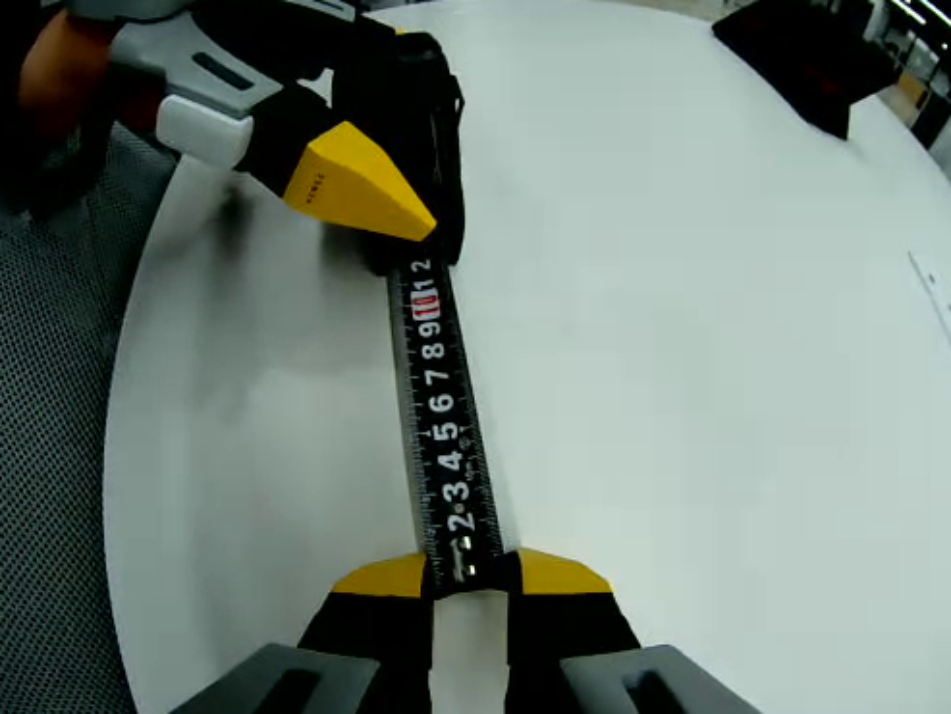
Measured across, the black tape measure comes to 24 millimetres.
